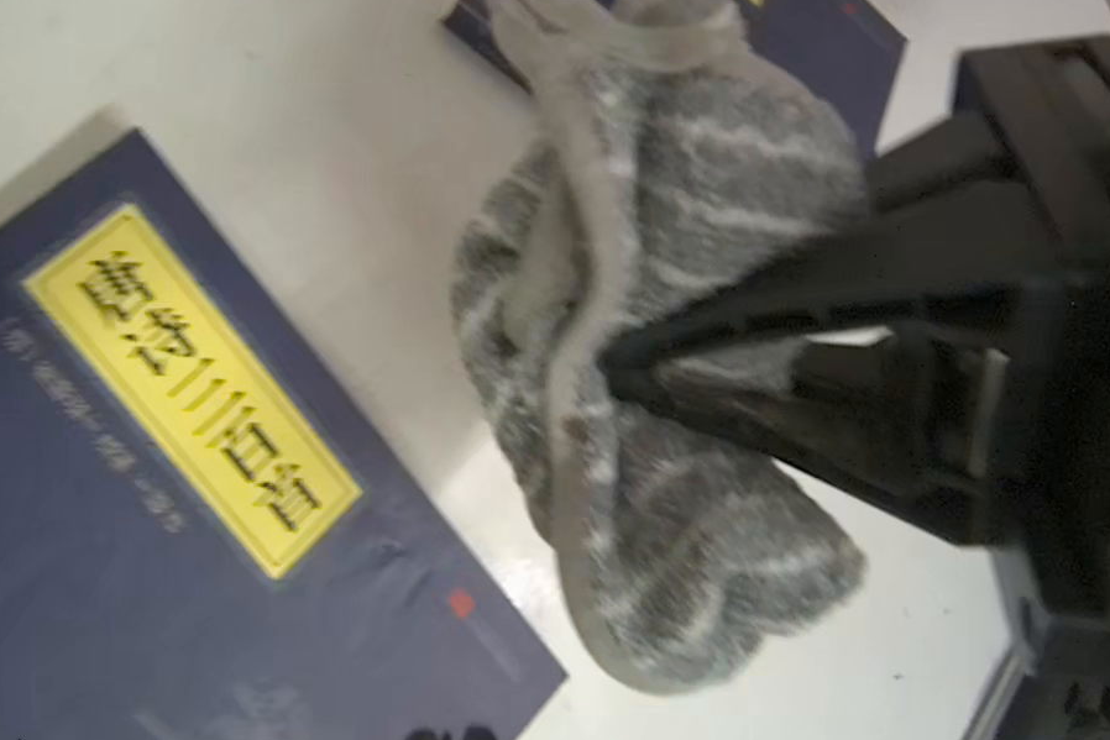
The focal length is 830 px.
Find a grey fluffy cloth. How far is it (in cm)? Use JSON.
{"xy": [689, 163], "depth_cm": 15.6}
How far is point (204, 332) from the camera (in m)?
0.219
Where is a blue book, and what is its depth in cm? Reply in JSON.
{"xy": [63, 554], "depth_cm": 20.0}
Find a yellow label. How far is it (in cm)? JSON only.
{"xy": [120, 292], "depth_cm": 21.1}
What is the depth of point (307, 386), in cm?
23.0
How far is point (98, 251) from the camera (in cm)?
20.9
